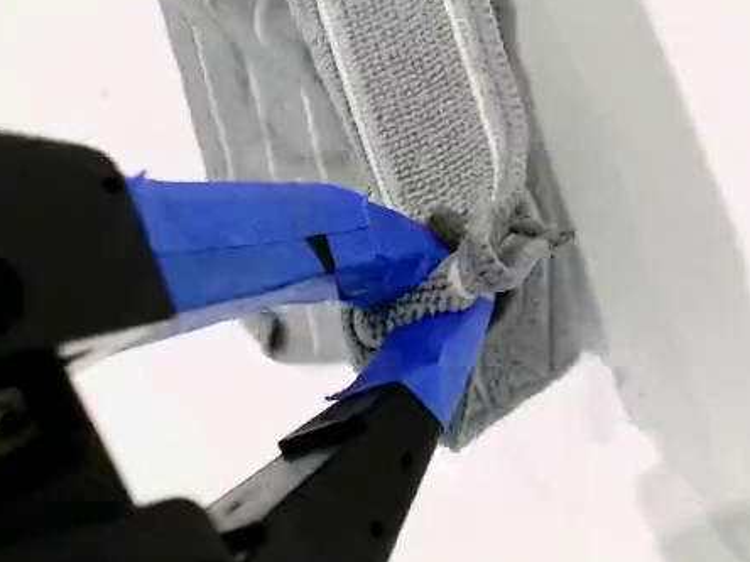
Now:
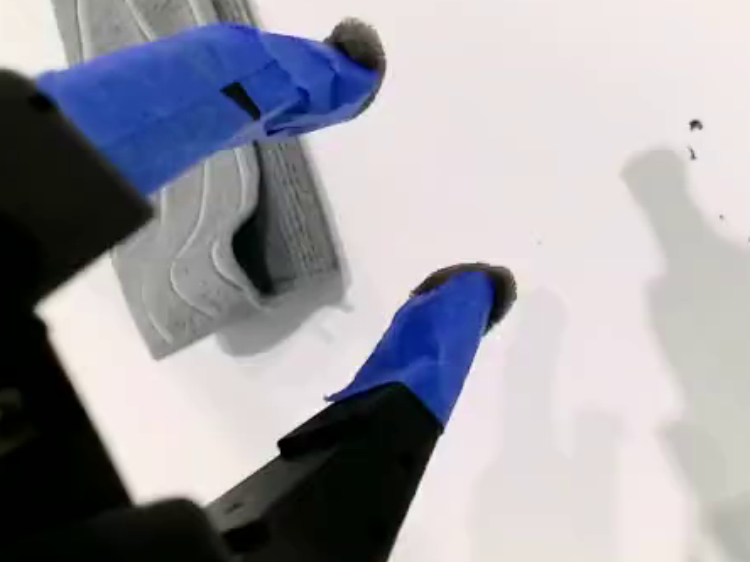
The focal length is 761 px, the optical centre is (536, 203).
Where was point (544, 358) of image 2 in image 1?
[636, 531]
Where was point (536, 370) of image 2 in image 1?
[623, 541]
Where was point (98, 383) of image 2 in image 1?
[132, 426]
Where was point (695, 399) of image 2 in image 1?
out of view
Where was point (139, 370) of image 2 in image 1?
[178, 424]
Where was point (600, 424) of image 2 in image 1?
out of view
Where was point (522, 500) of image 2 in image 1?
out of view
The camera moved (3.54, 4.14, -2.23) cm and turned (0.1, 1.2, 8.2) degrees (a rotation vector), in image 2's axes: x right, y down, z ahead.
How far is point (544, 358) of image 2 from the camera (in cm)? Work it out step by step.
In image 1: (636, 531)
Lens distortion: small
With the camera's turn undone = (636, 531) rotated by (-0.1, -1.2, -8.2) degrees = (666, 515)
Parallax in y = 515 - 358 = 157 px
Pixels from centre = 515 - 203 = 312 px
Depth = (focal length * move down - pixels from centre * move ahead) / parallax = (761 * 4.14 - 312 * (-2.23)) / 157 = (3150.54 - (-695.76)) / 157 = 3846.3 / 157 = 24.5 cm
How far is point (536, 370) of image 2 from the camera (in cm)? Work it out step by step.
In image 1: (623, 541)
Lens distortion: small
With the camera's turn undone = (623, 541) rotated by (-0.1, -1.2, -8.2) degrees = (654, 527)
Parallax in y = 527 - 370 = 157 px
Pixels from centre = 527 - 203 = 324 px
Depth = (focal length * move down - pixels from centre * move ahead) / parallax = (761 * 4.14 - 324 * (-2.23)) / 157 = (3150.54 - (-722.52)) / 157 = 3873.06 / 157 = 24.7 cm
